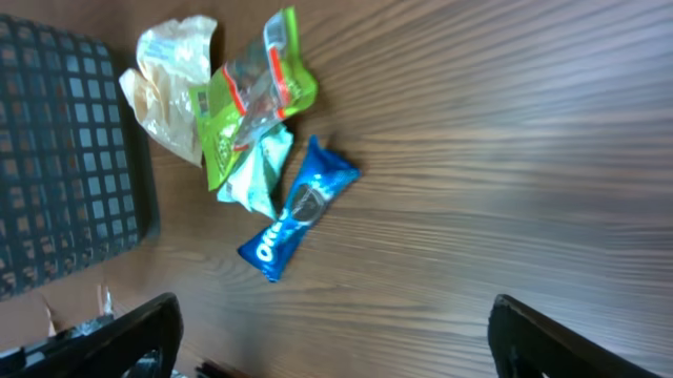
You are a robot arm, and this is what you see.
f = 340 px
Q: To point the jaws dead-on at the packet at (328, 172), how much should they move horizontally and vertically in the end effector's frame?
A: Left: 0.006 meters and down: 0.051 meters.
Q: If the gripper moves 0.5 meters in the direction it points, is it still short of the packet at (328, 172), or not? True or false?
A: False.
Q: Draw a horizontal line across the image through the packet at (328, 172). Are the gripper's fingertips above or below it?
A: Below.
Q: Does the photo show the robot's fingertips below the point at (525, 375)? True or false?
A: False.
